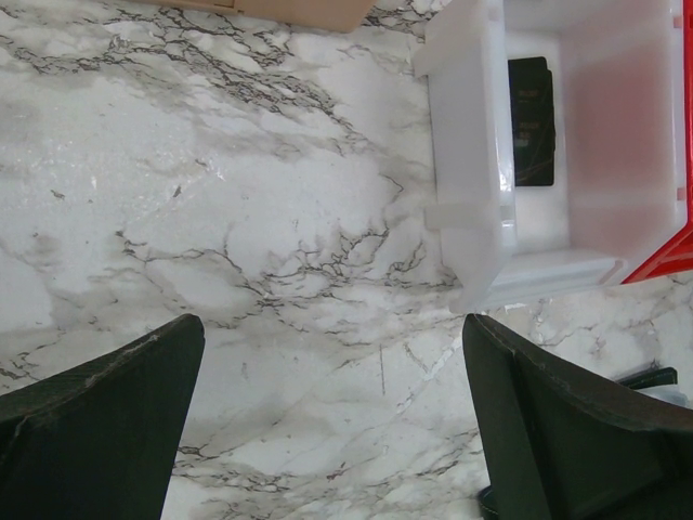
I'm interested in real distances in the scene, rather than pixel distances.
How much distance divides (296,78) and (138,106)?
84 millimetres

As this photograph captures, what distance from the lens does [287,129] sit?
26.2 centimetres

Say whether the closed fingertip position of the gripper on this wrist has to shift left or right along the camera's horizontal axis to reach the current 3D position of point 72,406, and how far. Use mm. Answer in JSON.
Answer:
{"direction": "left", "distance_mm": 42}

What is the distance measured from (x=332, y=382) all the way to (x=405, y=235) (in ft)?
0.324

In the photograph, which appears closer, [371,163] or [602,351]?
[371,163]

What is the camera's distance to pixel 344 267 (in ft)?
0.908

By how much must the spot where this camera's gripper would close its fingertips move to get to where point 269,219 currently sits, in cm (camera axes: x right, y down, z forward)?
(-3.9, -4.3, 11.3)

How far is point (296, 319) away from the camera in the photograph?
270mm

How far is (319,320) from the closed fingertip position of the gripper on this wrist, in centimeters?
12.7

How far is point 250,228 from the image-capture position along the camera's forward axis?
260 millimetres

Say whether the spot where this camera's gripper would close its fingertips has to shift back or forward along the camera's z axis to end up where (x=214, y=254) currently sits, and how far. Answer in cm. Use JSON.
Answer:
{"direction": "forward", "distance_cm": 10.6}

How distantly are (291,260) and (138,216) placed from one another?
83 mm

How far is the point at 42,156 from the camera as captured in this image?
0.229 meters

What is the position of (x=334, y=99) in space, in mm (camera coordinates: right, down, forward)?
(-7, -91, 268)

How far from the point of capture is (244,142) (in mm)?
256

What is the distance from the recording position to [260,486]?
0.889 ft

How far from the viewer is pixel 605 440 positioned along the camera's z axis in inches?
2.62

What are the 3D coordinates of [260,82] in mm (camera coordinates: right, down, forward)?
(-47, -96, 256)

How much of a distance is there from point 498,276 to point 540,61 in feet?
0.495

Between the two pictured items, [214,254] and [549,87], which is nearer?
[214,254]

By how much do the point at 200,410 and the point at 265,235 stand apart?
0.336ft

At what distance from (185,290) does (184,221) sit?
0.121 ft

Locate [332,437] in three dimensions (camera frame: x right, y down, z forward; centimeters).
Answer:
(-0.8, 10.7, 28.2)

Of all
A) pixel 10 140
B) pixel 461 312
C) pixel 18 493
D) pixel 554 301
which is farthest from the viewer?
pixel 554 301

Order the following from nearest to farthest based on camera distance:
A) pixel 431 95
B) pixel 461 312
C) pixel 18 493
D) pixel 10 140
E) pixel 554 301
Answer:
pixel 18 493 < pixel 10 140 < pixel 431 95 < pixel 461 312 < pixel 554 301

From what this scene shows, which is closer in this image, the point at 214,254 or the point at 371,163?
the point at 214,254

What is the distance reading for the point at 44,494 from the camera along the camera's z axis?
72mm
